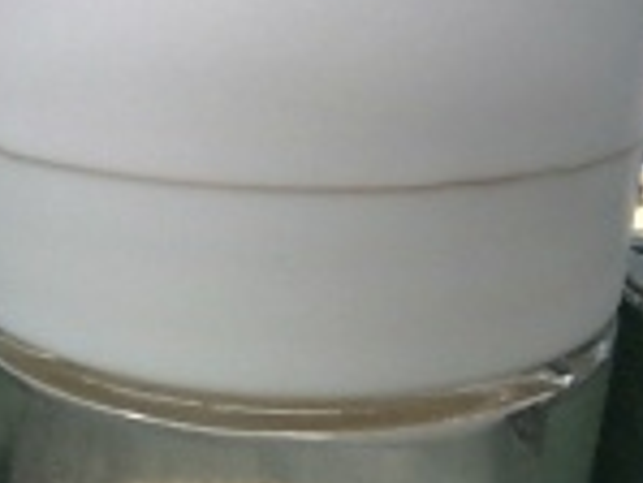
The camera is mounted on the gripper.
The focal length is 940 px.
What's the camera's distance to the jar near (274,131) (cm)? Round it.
~6 cm

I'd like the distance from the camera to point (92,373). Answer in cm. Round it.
~7 cm

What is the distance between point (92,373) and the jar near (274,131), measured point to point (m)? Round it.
~0.02 m

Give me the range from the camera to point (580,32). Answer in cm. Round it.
~6 cm

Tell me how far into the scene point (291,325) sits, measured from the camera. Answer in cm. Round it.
~6 cm

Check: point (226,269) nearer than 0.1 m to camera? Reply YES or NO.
YES

